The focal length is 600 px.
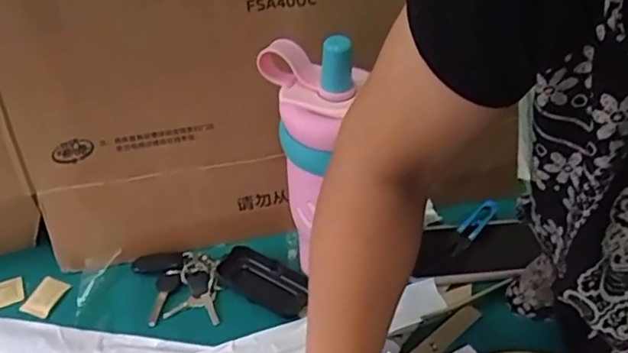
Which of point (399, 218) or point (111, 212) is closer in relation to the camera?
point (399, 218)

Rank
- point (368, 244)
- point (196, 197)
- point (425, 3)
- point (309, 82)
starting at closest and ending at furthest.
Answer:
1. point (425, 3)
2. point (368, 244)
3. point (309, 82)
4. point (196, 197)

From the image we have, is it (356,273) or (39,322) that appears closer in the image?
(356,273)

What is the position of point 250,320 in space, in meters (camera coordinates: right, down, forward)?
(-0.070, 0.158, 0.655)

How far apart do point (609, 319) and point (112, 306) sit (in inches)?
20.62

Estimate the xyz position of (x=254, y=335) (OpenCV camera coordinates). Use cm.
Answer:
(-6.3, 16.7, 62.7)

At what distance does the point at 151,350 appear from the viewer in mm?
631

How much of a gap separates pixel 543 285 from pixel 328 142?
22.6cm

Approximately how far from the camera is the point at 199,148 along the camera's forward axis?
0.68 meters

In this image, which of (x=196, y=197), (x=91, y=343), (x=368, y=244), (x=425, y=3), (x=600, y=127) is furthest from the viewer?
(x=196, y=197)

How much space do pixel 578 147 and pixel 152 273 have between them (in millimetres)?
518

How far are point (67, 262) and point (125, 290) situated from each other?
86 mm

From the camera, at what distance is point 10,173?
0.65 meters

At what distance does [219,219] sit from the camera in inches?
28.57

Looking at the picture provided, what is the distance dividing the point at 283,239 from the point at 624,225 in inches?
18.65

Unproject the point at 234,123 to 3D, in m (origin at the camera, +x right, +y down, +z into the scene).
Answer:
(-0.091, -0.061, 0.680)

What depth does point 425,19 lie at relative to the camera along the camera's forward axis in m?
0.34

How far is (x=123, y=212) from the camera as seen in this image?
692mm

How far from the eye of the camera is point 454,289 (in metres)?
0.68

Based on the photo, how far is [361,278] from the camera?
40.1cm

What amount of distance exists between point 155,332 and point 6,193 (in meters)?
0.23

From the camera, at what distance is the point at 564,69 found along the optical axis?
0.30 metres

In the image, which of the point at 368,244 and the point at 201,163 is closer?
the point at 368,244
